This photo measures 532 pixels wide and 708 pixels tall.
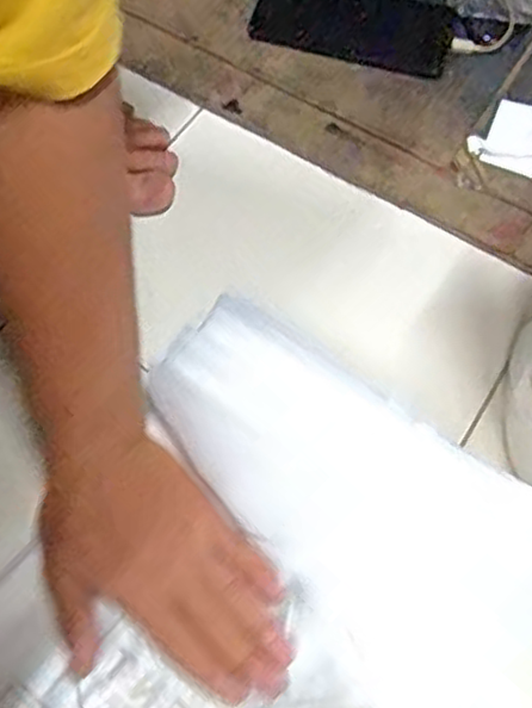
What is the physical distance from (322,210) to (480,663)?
1.098 feet

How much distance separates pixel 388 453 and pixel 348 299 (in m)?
0.190

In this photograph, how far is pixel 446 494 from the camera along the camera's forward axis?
1.304 feet

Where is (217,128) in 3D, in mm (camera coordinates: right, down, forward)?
(-38, -177, 590)

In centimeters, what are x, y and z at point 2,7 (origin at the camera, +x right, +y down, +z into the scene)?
(-8.7, -11.5, 24.9)

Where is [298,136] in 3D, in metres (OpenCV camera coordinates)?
(0.025, -0.167, 0.581)

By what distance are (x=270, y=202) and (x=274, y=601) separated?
1.015 feet

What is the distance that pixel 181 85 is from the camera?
0.597 m

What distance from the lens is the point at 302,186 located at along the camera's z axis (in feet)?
1.887

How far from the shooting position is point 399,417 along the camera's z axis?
0.416 m

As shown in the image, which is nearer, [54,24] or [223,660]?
[54,24]

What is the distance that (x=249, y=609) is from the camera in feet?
1.328

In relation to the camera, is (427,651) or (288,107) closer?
(427,651)

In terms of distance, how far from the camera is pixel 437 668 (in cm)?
41.5

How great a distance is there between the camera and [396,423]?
1.361 feet

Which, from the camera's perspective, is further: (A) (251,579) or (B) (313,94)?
(B) (313,94)

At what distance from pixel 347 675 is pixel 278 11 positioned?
52.7 cm

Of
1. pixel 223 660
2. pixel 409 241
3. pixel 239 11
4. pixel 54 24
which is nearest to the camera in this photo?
pixel 54 24

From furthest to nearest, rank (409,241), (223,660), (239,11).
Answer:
(239,11) > (409,241) > (223,660)

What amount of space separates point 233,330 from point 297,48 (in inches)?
11.93

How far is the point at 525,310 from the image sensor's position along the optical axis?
0.532m

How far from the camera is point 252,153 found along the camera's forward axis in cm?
58.3

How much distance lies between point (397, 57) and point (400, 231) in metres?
0.168
